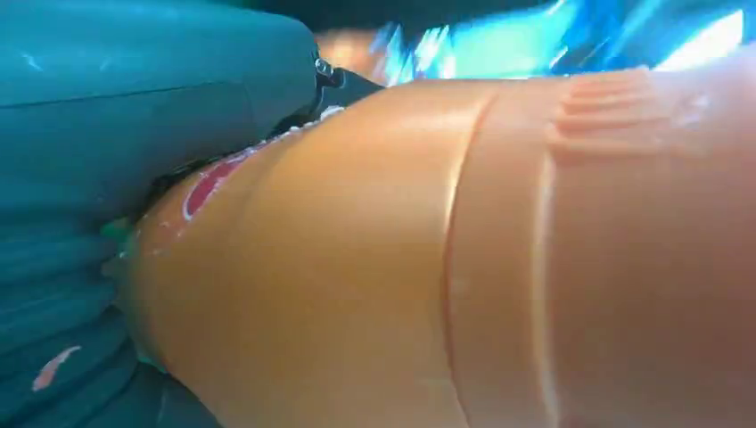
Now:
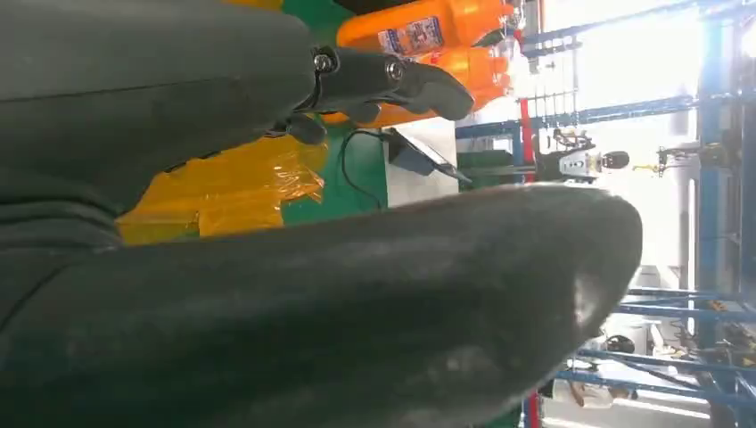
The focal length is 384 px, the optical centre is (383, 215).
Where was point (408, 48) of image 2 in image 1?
hidden
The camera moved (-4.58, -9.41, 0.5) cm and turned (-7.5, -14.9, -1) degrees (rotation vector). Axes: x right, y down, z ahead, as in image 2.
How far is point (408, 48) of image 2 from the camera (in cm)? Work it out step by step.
Match in image 1: hidden, so can't triangulate
Estimated depth ≈ 58.2 cm
